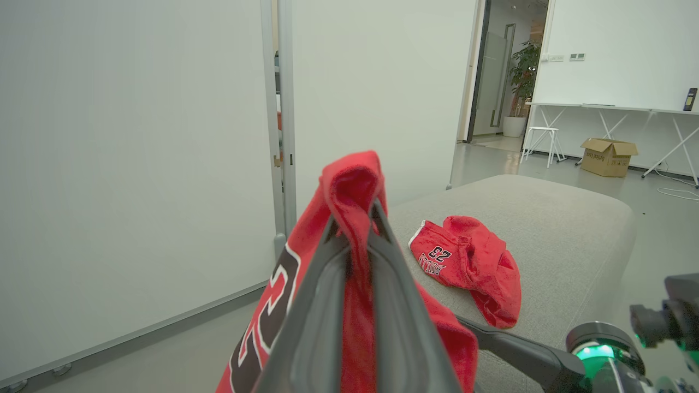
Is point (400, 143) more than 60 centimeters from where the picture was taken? yes
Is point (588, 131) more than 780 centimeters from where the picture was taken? no
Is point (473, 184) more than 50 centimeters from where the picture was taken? yes
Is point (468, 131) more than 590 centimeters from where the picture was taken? no
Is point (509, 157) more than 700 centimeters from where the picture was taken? no
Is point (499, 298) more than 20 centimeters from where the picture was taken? yes
